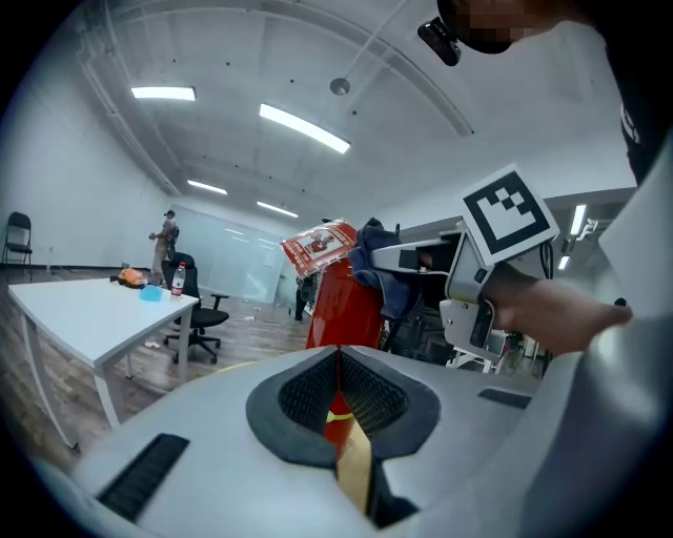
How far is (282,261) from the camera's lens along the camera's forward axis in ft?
17.552

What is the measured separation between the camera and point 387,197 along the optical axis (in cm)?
289.8

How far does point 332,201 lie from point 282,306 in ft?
12.781

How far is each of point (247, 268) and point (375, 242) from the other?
547.9cm

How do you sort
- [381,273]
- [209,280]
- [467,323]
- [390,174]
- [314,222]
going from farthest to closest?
[314,222], [209,280], [390,174], [381,273], [467,323]

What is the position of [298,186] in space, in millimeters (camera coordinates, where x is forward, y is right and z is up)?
(4417, -1209, 2512)

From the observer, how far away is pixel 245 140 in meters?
2.709

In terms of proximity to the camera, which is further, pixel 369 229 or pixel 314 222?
pixel 314 222

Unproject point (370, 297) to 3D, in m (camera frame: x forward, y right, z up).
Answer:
(0.228, 0.048, -0.042)

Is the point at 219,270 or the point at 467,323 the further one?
the point at 219,270

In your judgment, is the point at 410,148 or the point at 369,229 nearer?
the point at 369,229

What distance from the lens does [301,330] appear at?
10.636 ft

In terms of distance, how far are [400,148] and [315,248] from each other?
3.212m

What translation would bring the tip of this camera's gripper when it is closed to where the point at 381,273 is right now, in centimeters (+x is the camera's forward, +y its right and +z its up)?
(8.9, 4.7, 4.8)

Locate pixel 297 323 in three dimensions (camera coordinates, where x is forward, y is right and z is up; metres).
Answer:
(3.720, -1.006, -1.324)

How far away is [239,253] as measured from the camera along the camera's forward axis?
184.90 inches

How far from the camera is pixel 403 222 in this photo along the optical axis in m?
2.418

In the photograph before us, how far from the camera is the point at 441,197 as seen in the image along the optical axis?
74.14 inches

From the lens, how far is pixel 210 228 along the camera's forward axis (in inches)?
169.25

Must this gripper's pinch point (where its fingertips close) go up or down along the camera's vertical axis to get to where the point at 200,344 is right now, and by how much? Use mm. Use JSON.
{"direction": "down", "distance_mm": 755}

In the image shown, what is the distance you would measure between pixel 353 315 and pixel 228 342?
2397mm

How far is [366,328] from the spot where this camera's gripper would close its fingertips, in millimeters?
130

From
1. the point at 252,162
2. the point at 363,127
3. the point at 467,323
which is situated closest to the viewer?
the point at 467,323

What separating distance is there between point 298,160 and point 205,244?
3.853 meters

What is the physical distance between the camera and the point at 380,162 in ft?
9.238

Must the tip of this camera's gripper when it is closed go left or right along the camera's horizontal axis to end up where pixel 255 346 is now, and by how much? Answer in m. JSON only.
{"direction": "left", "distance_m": 1.183}

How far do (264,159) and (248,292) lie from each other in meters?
3.981
